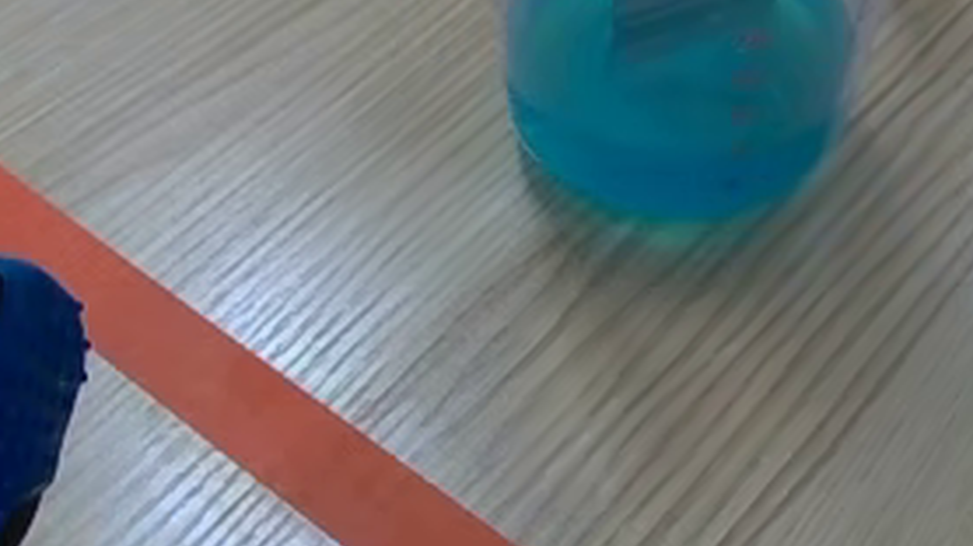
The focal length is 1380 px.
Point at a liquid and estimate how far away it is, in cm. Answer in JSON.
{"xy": [705, 124], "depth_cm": 26.7}
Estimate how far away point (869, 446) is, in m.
0.256
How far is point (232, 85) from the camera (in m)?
0.327
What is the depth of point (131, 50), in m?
0.336
